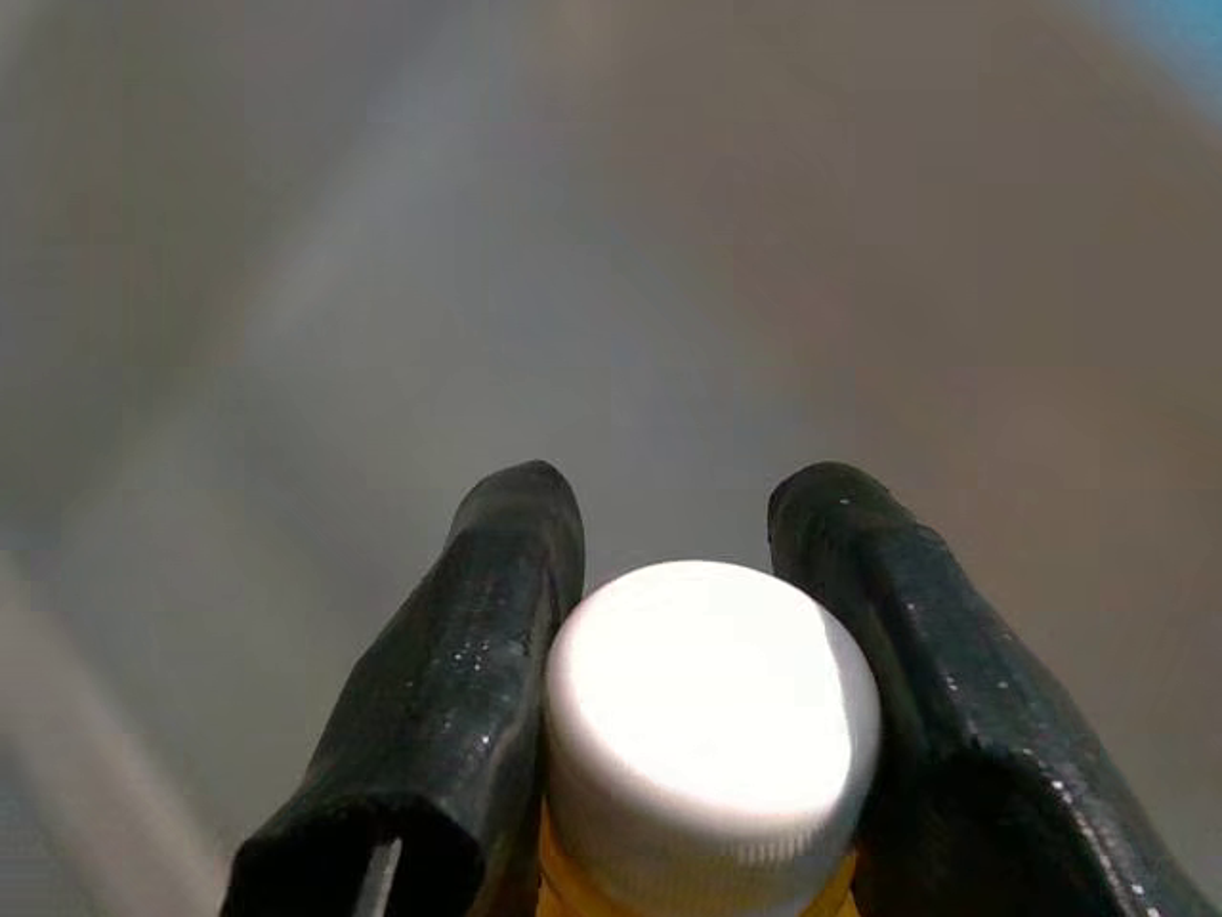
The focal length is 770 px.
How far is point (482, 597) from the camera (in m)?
0.065
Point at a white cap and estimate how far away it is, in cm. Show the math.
Position in the image: (709, 738)
Edge pixels: (548, 735), (878, 749)
Size in the image = √((878 - 548)² + (749 - 735)²) = 330 px
Actual size ≈ 2.6 cm
Depth = focal length × actual size / size in the image = 770 × 2.6 / 330 = 6.1 cm
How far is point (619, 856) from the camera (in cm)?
6.0
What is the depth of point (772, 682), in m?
0.064
